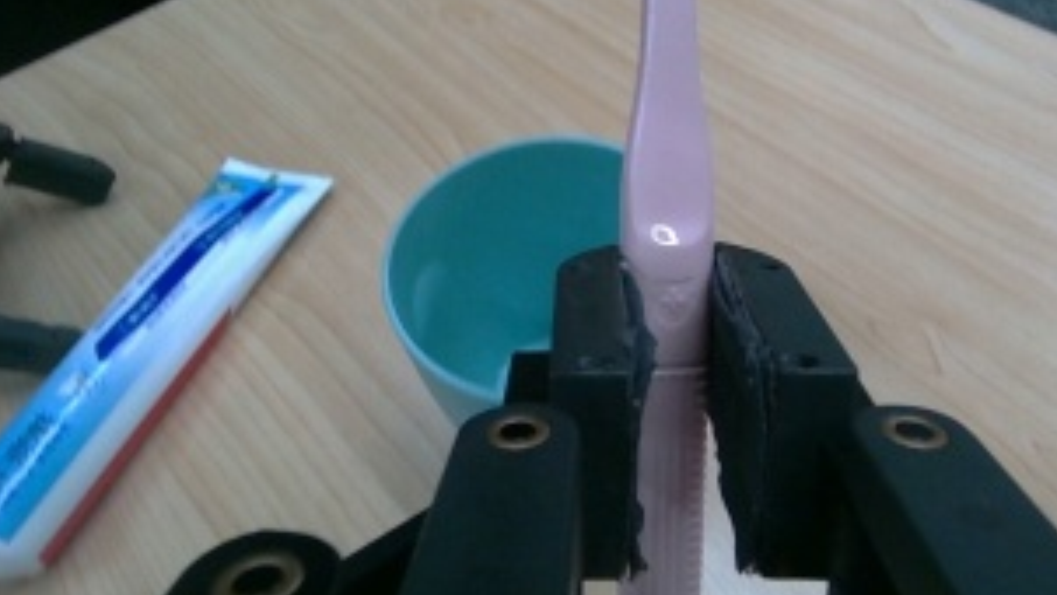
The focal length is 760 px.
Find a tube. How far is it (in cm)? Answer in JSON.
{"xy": [1, 523], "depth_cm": 23.8}
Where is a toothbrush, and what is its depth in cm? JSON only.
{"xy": [666, 239], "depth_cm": 8.8}
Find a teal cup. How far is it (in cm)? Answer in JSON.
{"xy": [516, 208], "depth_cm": 24.1}
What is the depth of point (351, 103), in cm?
40.1
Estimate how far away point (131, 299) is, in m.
0.295
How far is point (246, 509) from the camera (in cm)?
26.9
